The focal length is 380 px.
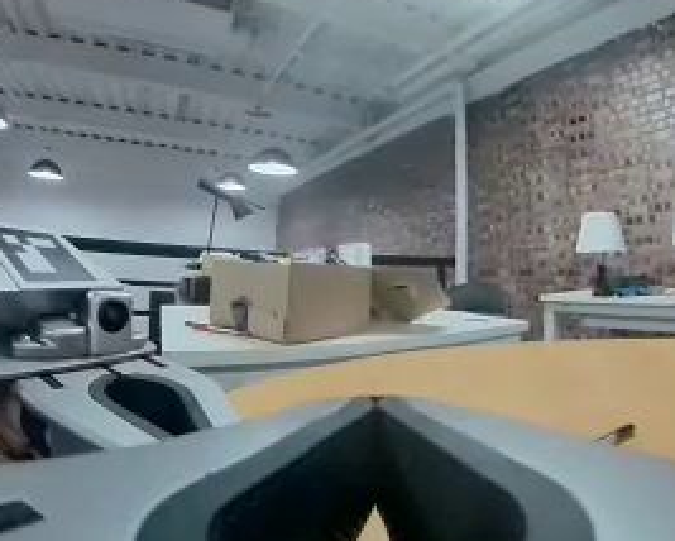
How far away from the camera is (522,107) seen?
7.811 ft

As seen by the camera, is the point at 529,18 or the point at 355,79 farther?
the point at 355,79

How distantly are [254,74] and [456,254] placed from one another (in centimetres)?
274.1

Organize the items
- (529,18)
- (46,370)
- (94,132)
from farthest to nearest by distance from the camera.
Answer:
1. (94,132)
2. (529,18)
3. (46,370)

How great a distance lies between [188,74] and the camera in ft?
11.317

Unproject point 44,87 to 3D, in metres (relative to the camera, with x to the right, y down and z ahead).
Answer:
(-3.700, -2.069, 3.803)

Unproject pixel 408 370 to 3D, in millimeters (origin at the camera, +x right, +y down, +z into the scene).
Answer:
(98, 143, 536)

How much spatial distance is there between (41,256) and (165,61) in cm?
408.2

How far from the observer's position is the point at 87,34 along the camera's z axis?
287.1cm

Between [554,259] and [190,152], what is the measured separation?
15.286ft

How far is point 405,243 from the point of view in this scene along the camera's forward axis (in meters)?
3.658

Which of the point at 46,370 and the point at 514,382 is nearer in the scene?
the point at 46,370

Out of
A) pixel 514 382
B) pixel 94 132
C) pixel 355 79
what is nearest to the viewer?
pixel 514 382

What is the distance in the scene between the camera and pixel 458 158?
2.916 m

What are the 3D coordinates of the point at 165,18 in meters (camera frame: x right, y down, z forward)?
(-1.275, -1.718, 2.246)

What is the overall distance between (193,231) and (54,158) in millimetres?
2110

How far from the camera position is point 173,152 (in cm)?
489.2

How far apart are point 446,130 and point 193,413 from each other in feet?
11.088

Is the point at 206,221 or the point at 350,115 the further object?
the point at 206,221

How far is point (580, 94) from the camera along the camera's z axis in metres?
1.946

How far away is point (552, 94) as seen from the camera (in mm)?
2135

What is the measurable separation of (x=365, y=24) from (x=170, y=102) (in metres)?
3.034

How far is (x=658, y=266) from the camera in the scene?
1627mm
